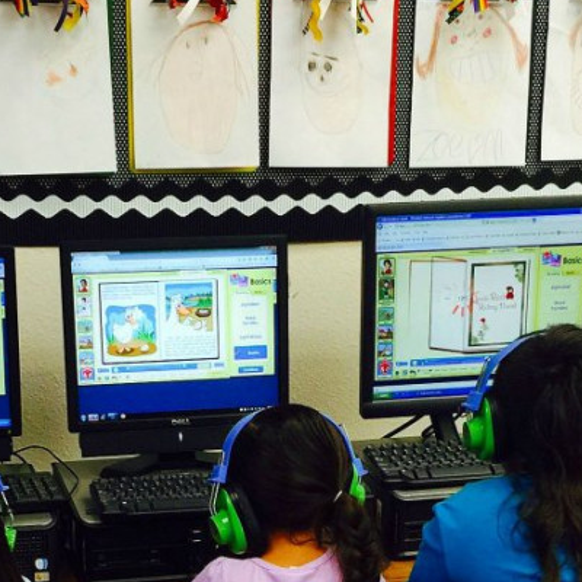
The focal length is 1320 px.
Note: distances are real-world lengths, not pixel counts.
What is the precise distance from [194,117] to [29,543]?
898 millimetres

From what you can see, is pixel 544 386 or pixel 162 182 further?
pixel 162 182

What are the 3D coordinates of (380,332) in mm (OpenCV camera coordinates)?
(160, 75, 2369)

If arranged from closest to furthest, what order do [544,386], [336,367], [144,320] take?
[544,386] < [144,320] < [336,367]

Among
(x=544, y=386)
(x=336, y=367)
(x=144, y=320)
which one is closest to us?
(x=544, y=386)

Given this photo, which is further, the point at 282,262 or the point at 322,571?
the point at 282,262

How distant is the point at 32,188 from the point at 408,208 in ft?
2.34

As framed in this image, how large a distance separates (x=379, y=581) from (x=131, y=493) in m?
0.47

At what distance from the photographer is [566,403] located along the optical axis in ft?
5.90

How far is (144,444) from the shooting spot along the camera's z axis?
90.4 inches

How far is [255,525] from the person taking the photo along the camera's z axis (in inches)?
72.8

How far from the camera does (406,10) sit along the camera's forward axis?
8.49 ft

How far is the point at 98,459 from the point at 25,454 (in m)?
0.20

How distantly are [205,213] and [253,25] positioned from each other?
362mm

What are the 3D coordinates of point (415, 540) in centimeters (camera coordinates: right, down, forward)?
(21, 43, 223)

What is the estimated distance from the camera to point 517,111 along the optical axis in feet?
8.78

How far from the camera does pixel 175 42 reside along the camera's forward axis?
249 centimetres

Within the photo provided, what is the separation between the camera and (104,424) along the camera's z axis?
2.27 m

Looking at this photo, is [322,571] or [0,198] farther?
[0,198]

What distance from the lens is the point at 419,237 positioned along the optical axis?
2352 mm

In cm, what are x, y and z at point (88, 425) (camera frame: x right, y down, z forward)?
(-35, 23, 227)

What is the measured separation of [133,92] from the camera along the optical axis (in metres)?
2.49

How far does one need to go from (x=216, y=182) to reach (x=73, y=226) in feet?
0.94
